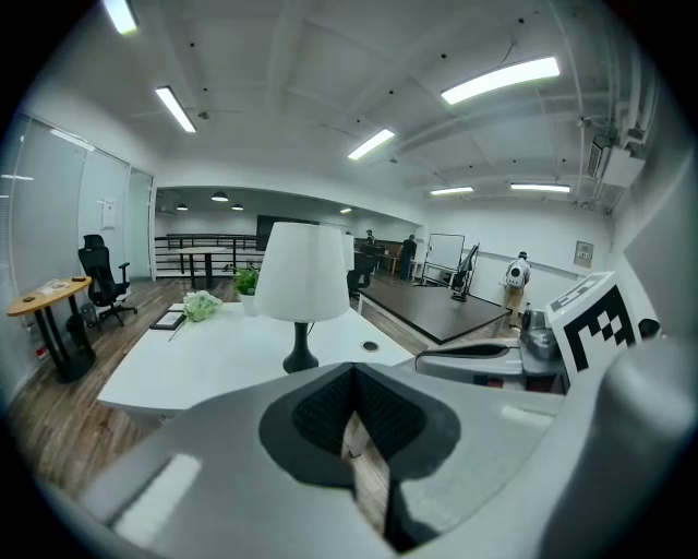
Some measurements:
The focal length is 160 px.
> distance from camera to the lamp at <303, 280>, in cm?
roughly 27.2 centimeters
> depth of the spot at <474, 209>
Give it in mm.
roughly 3984 millimeters
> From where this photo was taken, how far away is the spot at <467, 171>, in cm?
roughly 306.6 centimeters
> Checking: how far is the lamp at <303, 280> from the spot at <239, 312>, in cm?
roughly 55.2 centimeters
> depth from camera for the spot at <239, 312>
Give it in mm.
roughly 625 millimeters
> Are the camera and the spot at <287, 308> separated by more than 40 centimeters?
no
